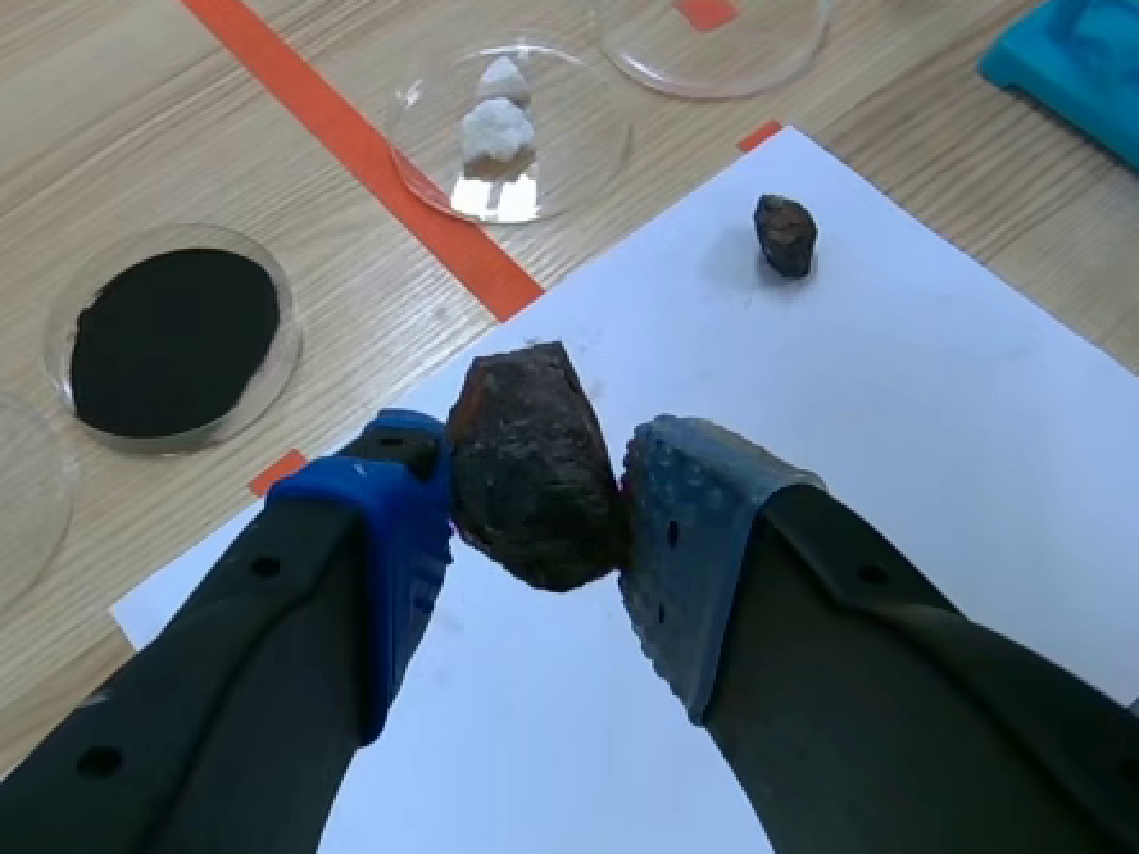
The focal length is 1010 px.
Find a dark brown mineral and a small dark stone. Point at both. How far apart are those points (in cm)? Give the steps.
Dark brown mineral: at (783, 221), depth ≈ 33.3 cm
Small dark stone: at (537, 496), depth ≈ 13.9 cm
Difference across the image ≈ 13.1 cm
Depth difference = 33.3 - 13.9 = 19.4 cm
Straight-line distance = sqrt(difference across the image^2 + depth difference^2) = sqrt(13.1^2 + 19.4^2) = 23.4 cm
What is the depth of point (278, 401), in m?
0.34
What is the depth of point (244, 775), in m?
0.09
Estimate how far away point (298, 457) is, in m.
0.33
